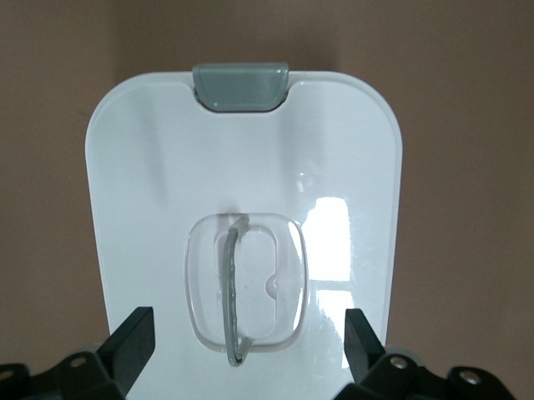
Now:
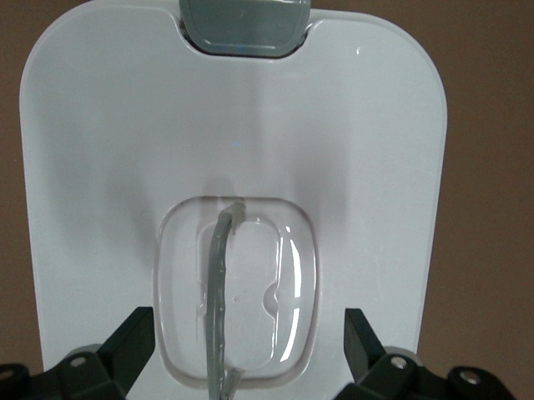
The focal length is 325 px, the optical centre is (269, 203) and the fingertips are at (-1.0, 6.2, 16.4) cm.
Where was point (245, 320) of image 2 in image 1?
[253, 302]
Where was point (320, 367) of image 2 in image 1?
[311, 336]
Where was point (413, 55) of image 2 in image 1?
[369, 102]
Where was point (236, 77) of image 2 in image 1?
[238, 127]
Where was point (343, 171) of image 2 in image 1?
[321, 191]
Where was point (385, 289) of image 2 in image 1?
[357, 278]
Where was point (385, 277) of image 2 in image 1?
[358, 269]
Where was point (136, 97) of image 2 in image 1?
[167, 146]
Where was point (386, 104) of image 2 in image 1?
[351, 139]
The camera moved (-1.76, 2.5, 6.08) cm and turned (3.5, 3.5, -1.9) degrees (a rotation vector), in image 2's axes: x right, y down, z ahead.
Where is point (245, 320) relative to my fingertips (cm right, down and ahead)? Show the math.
In image 1: (253, 302)
Lens distortion: small
Without the rotation = (253, 302) rotated by (-3.5, -3.5, 1.9) degrees = (229, 324)
Disparity in x = 229 − 245 = -16 px
Pixels from centre = 229 − 269 = -40 px
Depth = (focal length × move right − pixels from centre × move ahead) ÷ disparity = (325 × (-1.76) − (-40) × 6.08) ÷ (-16) = (-572 − (-243.2)) ÷ (-16) = -328.8 ÷ (-16) = 20.6 cm
Right of the camera = (x − centre x) × depth ÷ focal length = (245 − 269) × 20.6 ÷ 325 = -1.5 cm
Down from the camera = (y − centre y) × depth ÷ focal length = (320 − 203) × 20.6 ÷ 325 = 7.4 cm
From the fingertips = (right, down, depth) − fingertips = (-1.5, 7.4, 20.6) − (-1.0, 6.2, 16.4) = (-0.5, 1.2, 4.2) cm
Would the fingertips close on that exact spot? no
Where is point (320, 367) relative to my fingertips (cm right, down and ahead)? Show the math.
In image 1: (311, 336)
Lens distortion: small
Without the rotation = (311, 336) rotated by (-3.5, -3.5, 1.9) degrees = (287, 360)
Disparity in x = 287 − 320 = -33 px
Pixels from centre = 287 − 269 = 18 px
Depth = (focal length × move right − pixels from centre × move ahead) ÷ disparity = (325 × (-1.76) − 18 × 6.08) ÷ (-33) = (-572 − 109.44) ÷ (-33) = -681.44 ÷ (-33) = 20.6 cm
Right of the camera = (x − centre x) × depth ÷ focal length = (320 − 269) × 20.6 ÷ 325 = 3.2 cm
Down from the camera = (y − centre y) × depth ÷ focal length = (367 − 203) × 20.6 ÷ 325 = 10.4 cm
From the fingertips = (right, down, depth) − fingertips = (3.2, 10.4, 20.6) − (-1.0, 6.2, 16.4) = (4.2, 4.2, 4.2) cm
Would the fingertips close on that exact spot? no
